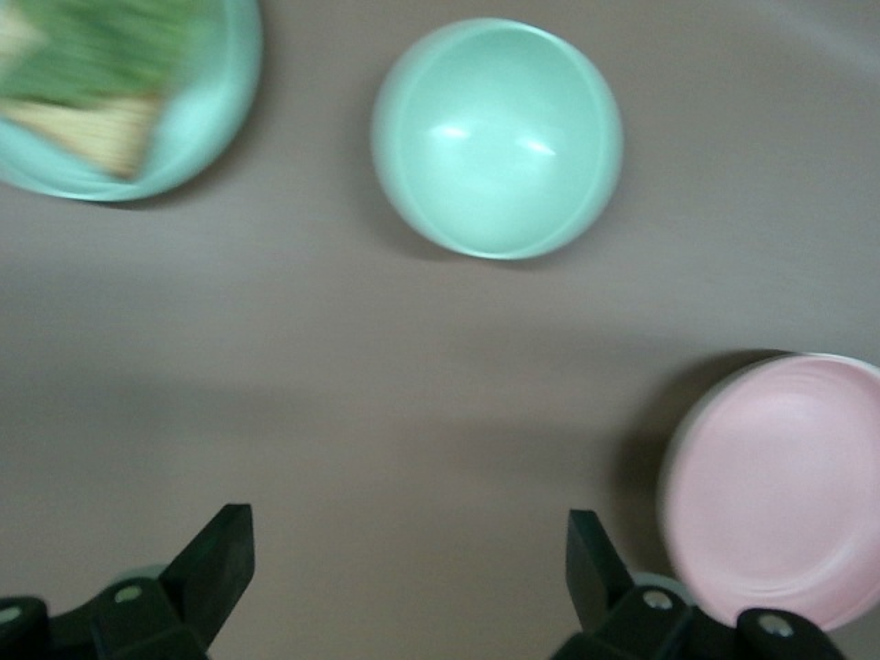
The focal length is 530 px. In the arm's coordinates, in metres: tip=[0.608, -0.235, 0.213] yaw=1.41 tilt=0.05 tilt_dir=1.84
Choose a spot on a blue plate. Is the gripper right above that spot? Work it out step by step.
Blue plate: pixel (202, 117)
Where the gripper would land: (416, 404)
Error right in the picture ≈ -0.135 m
Error up in the picture ≈ 0.193 m
Picture right, in the arm's axes = (cos(yaw), sin(yaw)) = (cos(1.41), sin(1.41)) = (0.160, 0.987)
Picture up, in the arm's axes = (-sin(yaw), cos(yaw)) = (-0.987, 0.160)
Move = error right * picture right + error up * picture up = -0.135 * (0.160, 0.987) + 0.193 * (-0.987, 0.160) = (-0.212, -0.102) m
Target = tip + move = (0.608, -0.235) + (-0.212, -0.102) = (0.396, -0.337) m
Distance to move = sqrt((-0.212)^2 + (-0.102)^2) = 0.235 m
Lined up (within 0.02 m)? 0.235 >= 0.02, so no
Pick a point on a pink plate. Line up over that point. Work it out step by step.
Pink plate: pixel (772, 488)
Where the gripper would land: (416, 404)
Error right in the picture ≈ 0.250 m
Error up in the picture ≈ -0.064 m
Picture right, in the arm's axes = (cos(yaw), sin(yaw)) = (cos(1.41), sin(1.41)) = (0.160, 0.987)
Picture up, in the arm's axes = (-sin(yaw), cos(yaw)) = (-0.987, 0.160)
Move = error right * picture right + error up * picture up = 0.250 * (0.160, 0.987) + (-0.064) * (-0.987, 0.160) = (0.103, 0.237) m
Target = tip + move = (0.608, -0.235) + (0.103, 0.237) = (0.711, 0.002) m
Distance to move = sqrt(0.103^2 + 0.237^2) = 0.258 m
Lined up to begin with (within 0.02 m)? 0.258 >= 0.02, so no
